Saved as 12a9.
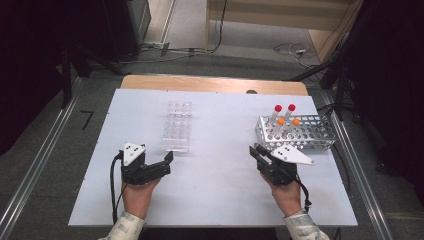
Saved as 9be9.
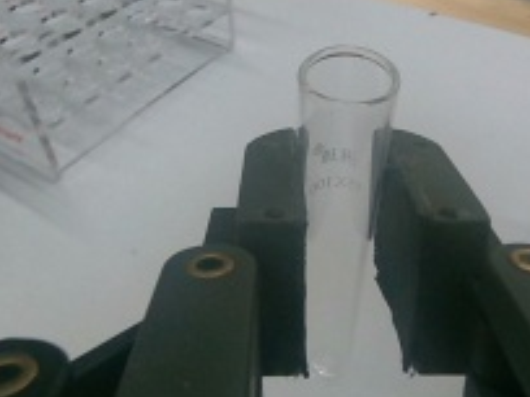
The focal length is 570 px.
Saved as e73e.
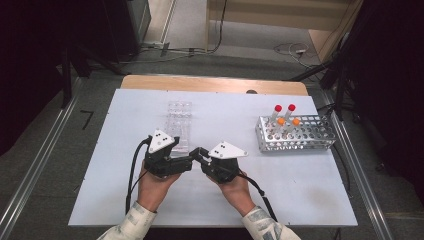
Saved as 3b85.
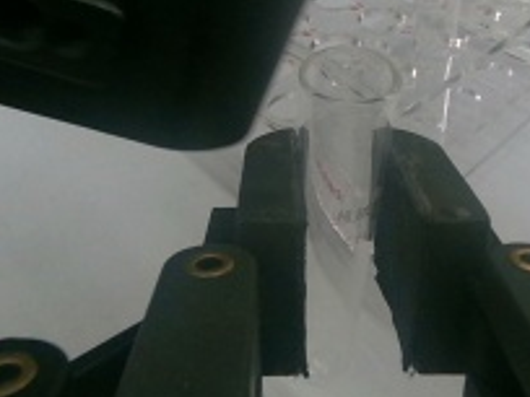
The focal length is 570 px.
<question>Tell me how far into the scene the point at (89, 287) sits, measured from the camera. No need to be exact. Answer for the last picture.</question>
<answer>It's roughly 0.22 metres from the lens.</answer>
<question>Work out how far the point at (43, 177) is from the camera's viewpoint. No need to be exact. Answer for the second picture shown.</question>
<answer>0.30 metres.</answer>
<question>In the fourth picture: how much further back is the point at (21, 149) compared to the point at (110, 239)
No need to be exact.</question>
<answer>It's 0.04 metres deeper.</answer>
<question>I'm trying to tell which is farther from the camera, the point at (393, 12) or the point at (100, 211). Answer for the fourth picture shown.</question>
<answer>The point at (100, 211) is further away.</answer>
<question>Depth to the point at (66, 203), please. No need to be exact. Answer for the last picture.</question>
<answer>It's roughly 0.25 metres from the lens.</answer>
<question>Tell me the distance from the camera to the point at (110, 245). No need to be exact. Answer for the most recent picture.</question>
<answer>About 0.23 metres.</answer>
